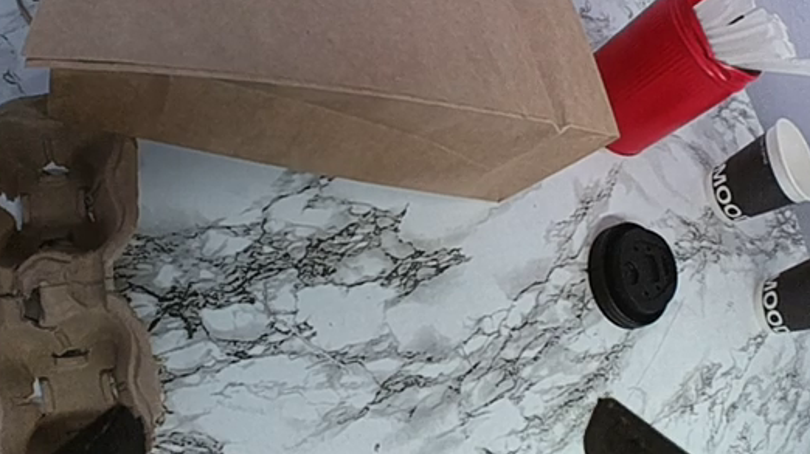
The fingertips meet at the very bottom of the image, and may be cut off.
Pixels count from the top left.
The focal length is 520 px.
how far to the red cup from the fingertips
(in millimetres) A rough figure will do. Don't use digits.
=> three hundred eighty-seven millimetres
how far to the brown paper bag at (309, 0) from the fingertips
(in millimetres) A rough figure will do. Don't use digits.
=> one hundred eighty-two millimetres
